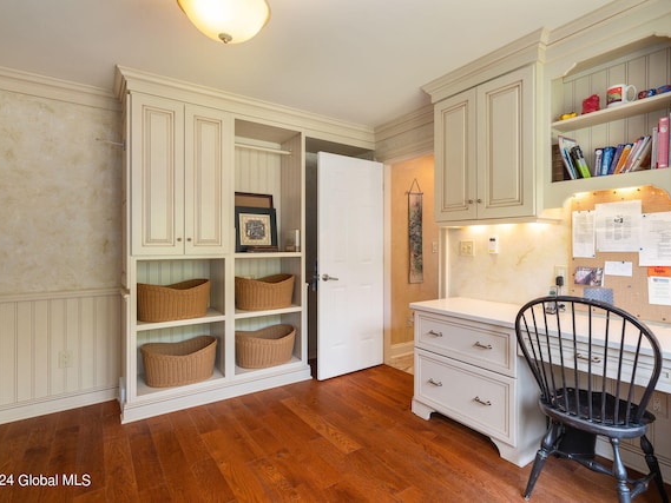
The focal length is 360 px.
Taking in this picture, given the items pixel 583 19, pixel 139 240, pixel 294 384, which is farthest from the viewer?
pixel 294 384

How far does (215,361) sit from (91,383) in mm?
888

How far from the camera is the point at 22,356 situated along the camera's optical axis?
260 cm

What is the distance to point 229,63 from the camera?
2.37m

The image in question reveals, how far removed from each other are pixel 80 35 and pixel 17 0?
310 millimetres

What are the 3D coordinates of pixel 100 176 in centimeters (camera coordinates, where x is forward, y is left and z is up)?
(286, 181, 58)

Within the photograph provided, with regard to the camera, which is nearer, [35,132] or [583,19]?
[583,19]

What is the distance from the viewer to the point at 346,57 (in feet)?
7.42

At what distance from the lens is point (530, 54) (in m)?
2.07

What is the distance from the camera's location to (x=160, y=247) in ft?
8.61

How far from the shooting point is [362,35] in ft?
6.64

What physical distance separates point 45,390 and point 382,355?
273cm

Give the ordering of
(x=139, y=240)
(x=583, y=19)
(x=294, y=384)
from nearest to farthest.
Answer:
(x=583, y=19) → (x=139, y=240) → (x=294, y=384)

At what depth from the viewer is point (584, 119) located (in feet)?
6.41

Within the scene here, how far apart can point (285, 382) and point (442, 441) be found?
4.75 feet

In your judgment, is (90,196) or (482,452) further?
(90,196)

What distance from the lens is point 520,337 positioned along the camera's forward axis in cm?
173

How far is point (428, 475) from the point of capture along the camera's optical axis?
73.7 inches

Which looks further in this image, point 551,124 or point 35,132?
point 35,132

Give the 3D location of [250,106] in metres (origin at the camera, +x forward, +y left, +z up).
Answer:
(2.98, 0.69, 1.19)

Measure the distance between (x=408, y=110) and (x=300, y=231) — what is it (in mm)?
1435

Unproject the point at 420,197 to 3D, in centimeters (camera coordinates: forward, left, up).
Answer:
(414, -99, 63)

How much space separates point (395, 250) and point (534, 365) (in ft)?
7.60
